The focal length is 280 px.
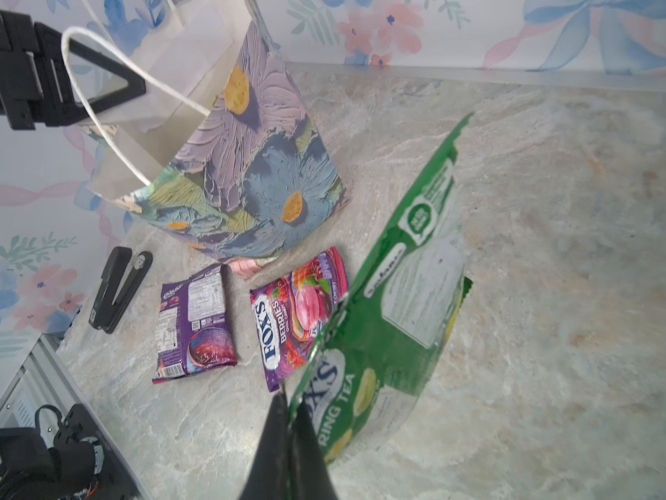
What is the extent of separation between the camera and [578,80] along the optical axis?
41.2 centimetres

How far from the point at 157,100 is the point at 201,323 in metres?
0.278

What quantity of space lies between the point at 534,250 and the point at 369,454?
0.281 m

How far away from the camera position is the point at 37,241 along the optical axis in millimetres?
463

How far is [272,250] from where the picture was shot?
354mm

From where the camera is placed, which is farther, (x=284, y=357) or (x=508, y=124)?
(x=508, y=124)

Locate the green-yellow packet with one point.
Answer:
[409,277]

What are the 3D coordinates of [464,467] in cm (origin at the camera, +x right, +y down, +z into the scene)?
(12.5, 19.9, 29.7)

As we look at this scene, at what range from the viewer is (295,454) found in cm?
6.6

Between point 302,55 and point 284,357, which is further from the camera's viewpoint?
point 302,55

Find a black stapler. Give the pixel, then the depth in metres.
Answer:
[109, 293], 0.451 metres

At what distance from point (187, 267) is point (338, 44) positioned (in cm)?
47.5

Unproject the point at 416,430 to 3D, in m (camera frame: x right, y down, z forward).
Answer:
(0.085, 0.180, 0.316)

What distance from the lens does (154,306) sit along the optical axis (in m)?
0.462

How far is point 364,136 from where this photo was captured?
467 millimetres

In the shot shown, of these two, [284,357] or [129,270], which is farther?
[129,270]

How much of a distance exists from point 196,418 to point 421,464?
29.4cm

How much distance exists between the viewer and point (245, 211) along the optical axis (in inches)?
10.36

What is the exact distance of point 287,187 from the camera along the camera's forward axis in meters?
0.298
